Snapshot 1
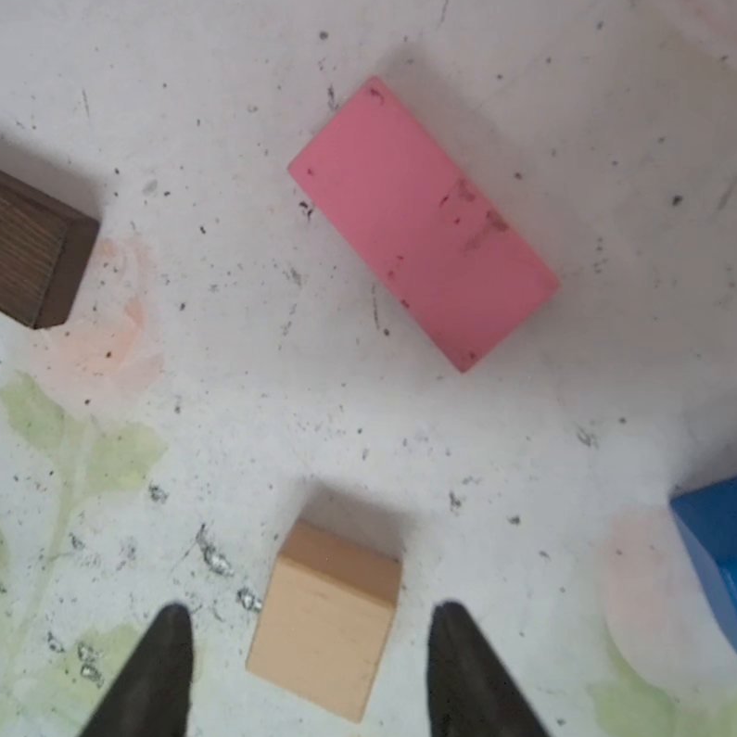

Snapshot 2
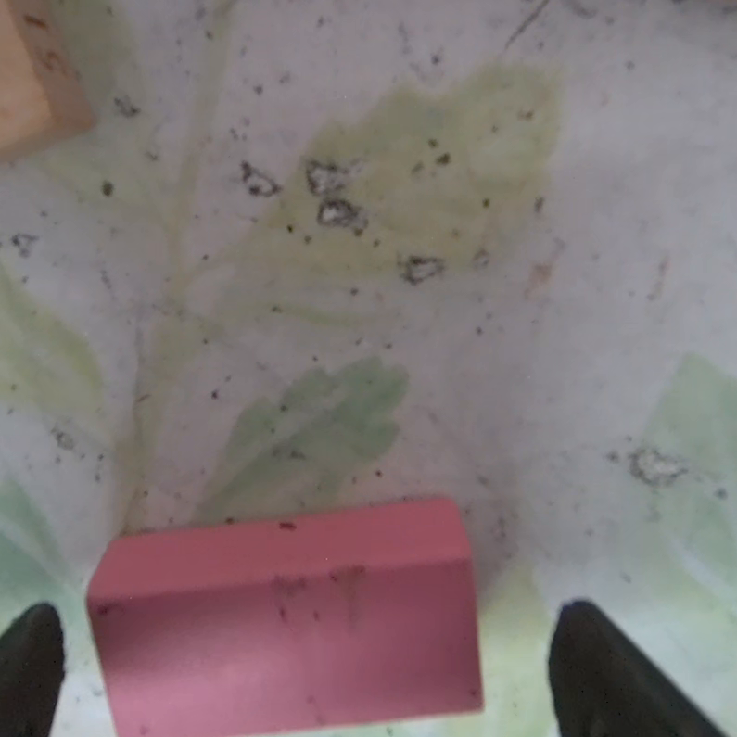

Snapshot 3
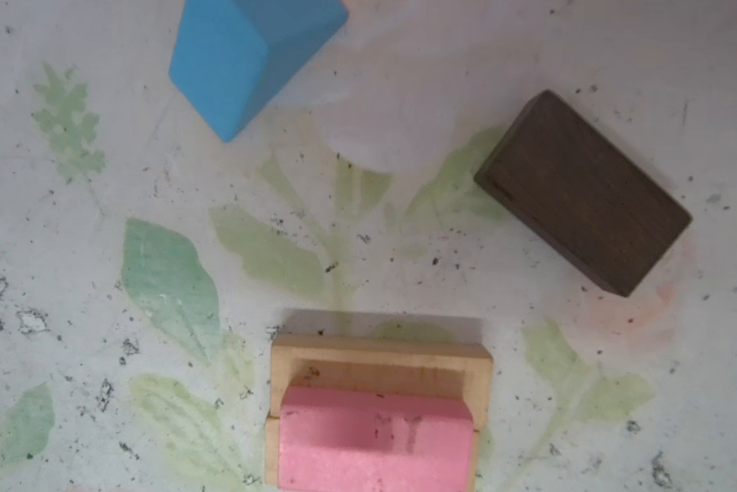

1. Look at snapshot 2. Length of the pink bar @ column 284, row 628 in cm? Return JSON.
{"answer_cm": 5.9}
